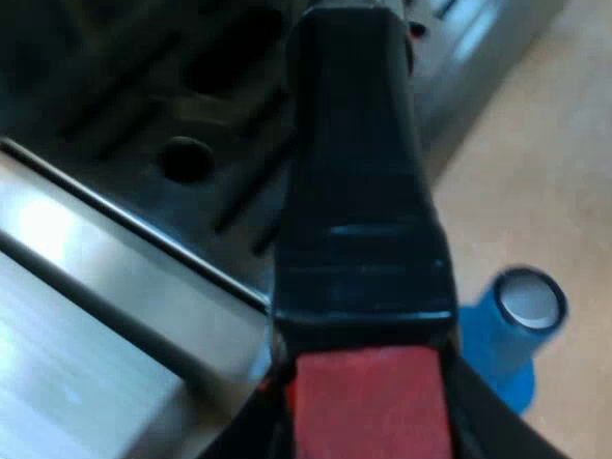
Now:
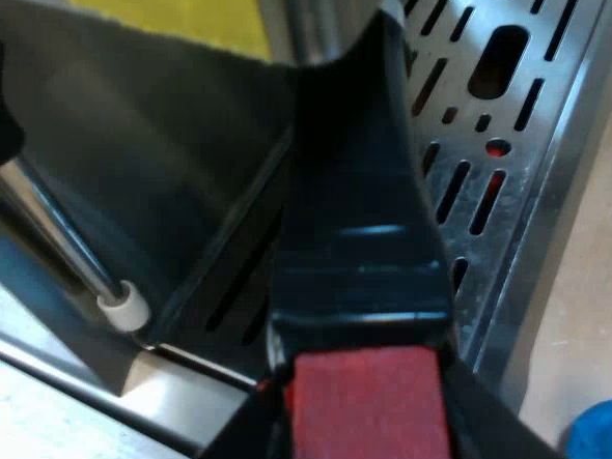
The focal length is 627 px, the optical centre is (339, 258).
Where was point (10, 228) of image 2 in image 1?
out of view
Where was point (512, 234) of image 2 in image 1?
hidden
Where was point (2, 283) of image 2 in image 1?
out of view
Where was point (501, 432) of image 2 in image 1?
on the gripper
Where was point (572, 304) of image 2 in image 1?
[451, 215]
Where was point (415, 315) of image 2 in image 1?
moved
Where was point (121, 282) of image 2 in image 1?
out of view
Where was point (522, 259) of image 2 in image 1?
hidden
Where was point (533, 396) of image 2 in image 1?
hidden
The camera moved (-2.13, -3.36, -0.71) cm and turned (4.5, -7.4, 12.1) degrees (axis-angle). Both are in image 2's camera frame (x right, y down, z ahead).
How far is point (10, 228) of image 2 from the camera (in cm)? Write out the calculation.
Same point in image 1: out of view, so can't triangulate
Depth ≈ 17.4 cm
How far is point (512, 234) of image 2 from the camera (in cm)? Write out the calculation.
Same point in image 1: hidden, so can't triangulate
Depth ≈ 25.4 cm
